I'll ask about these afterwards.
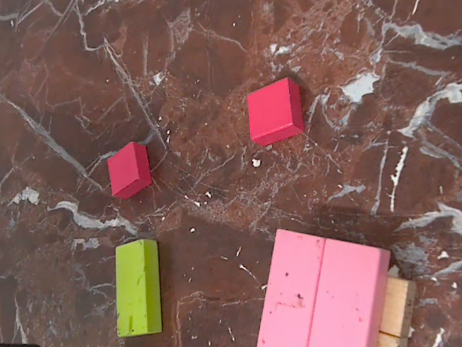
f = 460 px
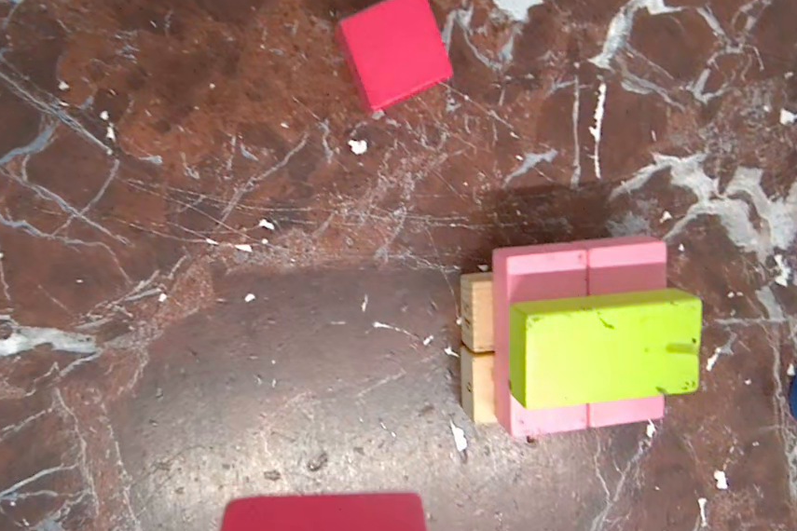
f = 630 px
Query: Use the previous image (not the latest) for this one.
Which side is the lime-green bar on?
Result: Left.
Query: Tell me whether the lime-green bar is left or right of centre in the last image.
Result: Right.
